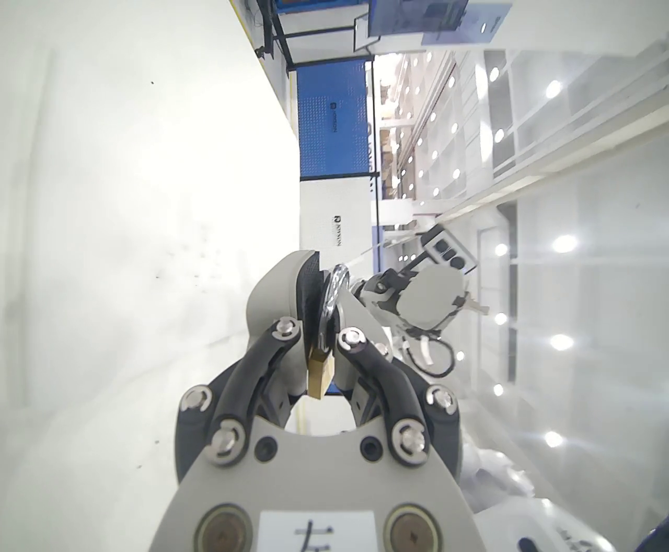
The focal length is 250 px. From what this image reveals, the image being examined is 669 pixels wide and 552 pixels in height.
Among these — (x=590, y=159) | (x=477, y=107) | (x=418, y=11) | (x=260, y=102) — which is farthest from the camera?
(x=477, y=107)

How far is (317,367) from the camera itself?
113 mm

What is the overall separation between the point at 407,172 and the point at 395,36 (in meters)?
3.720

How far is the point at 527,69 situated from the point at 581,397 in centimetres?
567.1

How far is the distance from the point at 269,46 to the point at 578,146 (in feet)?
14.799

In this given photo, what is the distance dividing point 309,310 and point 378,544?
8.0cm

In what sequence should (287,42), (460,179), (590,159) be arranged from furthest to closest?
(460,179) > (590,159) > (287,42)

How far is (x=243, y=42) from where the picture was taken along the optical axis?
34.5cm

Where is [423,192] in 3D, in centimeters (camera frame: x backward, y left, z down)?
(-623.4, -248.6, -209.8)

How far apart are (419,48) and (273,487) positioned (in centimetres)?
413.6

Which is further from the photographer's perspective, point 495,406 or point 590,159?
point 495,406

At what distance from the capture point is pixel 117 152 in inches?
6.53

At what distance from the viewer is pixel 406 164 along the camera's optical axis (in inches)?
238.38

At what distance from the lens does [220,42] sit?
285 millimetres

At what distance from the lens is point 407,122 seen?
216.82 inches

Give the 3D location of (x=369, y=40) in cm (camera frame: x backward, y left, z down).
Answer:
(-230.7, -43.1, -229.4)

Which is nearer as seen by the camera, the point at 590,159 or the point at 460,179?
the point at 590,159

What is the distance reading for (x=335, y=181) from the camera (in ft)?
10.641

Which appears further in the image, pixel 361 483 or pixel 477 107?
pixel 477 107

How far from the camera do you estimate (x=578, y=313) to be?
3927 millimetres

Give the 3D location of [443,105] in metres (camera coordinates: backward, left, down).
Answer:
(-5.289, -2.612, -3.741)

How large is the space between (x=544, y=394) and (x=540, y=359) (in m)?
0.692

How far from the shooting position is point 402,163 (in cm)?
602.7
